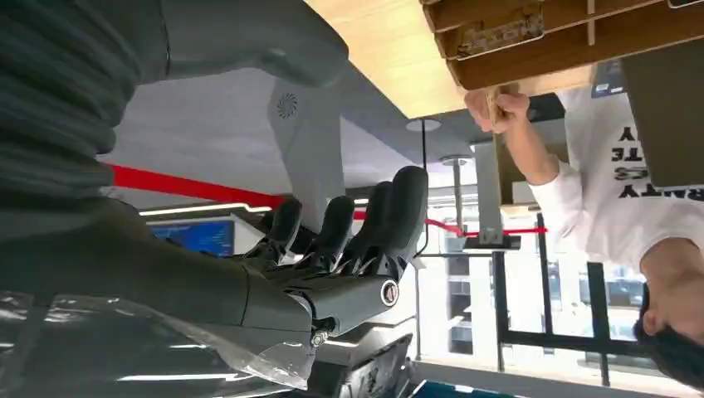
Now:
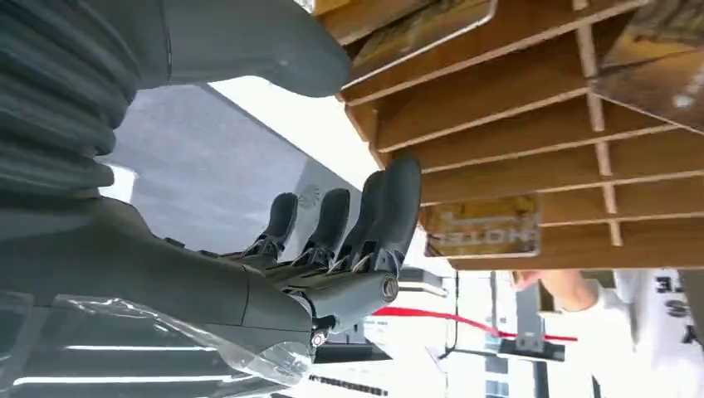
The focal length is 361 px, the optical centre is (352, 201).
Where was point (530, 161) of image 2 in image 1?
out of view
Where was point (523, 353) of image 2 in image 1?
[485, 246]
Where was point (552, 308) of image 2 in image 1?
[511, 201]
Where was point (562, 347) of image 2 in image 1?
[518, 238]
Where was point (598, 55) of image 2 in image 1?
out of view
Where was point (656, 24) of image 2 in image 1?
out of view
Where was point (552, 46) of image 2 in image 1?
out of view
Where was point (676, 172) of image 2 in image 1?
out of view
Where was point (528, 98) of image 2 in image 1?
out of view
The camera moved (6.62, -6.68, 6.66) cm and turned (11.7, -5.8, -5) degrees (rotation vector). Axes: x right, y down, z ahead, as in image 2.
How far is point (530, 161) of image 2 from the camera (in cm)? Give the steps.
In image 1: out of view, so can't triangulate
Depth by eye ≈ 17.8 cm
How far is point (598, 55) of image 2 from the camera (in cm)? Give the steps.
In image 1: out of view, so can't triangulate
Depth by eye ≈ 13.0 cm
